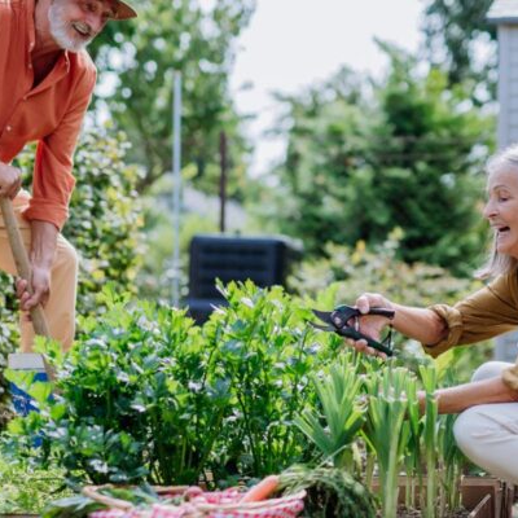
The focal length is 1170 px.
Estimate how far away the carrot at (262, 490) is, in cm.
239.8
